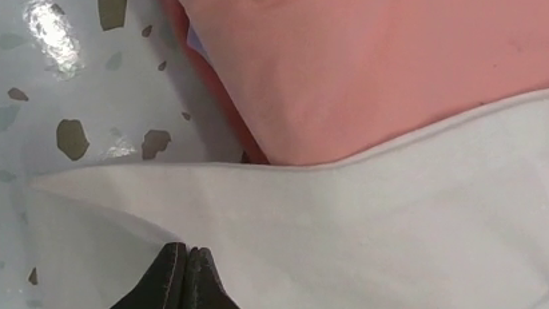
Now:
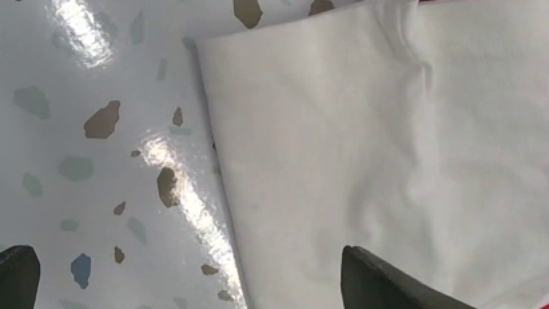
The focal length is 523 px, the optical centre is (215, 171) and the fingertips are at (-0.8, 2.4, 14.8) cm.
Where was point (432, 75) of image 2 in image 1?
[243, 236]
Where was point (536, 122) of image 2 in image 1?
[350, 286]
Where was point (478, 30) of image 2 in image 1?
[285, 200]
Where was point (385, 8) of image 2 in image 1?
[188, 169]
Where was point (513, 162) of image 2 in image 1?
out of view
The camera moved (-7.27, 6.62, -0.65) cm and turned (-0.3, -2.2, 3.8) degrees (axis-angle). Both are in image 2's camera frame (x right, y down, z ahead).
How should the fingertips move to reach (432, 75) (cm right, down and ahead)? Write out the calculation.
In image 1: (243, 236)
Lens distortion: small
With the camera's turn undone = (243, 236) rotated by (0.3, 2.2, -3.8) degrees = (267, 231)
Disparity in x = 267 - 432 = -165 px
Pixels from centre = 267 - 215 = 52 px
Depth = (focal length · move right - pixels from centre · move ahead) / disparity = (523 · (-7.27) - 52 · (-0.65)) / (-165) = (-3802.21 - (-33.8)) / (-165) = -3768.41 / (-165) = 22.8 cm
Right of the camera = (x - centre x) · depth / focal length = (432 - 215) · 22.8 / 523 = 9.5 cm
Down from the camera = (y - centre y) · depth / focal length = (75 - 171) · 22.8 / 523 = -4.2 cm
From the fingertips = (right, down, depth) - fingertips = (9.5, -4.2, 22.8) - (-0.8, 2.4, 14.8) = (10.3, -6.6, 8.0) cm
If I closed now, would that point be between the fingertips? no
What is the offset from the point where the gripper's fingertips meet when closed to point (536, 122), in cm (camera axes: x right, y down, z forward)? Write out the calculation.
In image 1: (350, 286)
Lens distortion: small
With the camera's turn undone = (350, 286) rotated by (0.3, 2.2, -3.8) degrees = (379, 274)
Disparity in x = 379 - 536 = -157 px
Pixels from centre = 379 - 215 = 164 px
Depth = (focal length · move right - pixels from centre · move ahead) / disparity = (523 · (-7.27) - 164 · (-0.65)) / (-157) = (-3802.21 - (-106.6)) / (-157) = -3695.61 / (-157) = 23.5 cm
Right of the camera ≈ 14.6 cm
Down from the camera ≈ -2.2 cm
From the fingertips = (right, down, depth) - fingertips = (14.6, -2.2, 23.5) - (-0.8, 2.4, 14.8) = (15.4, -4.6, 8.7) cm
If I closed now, would that point be between the fingertips? no
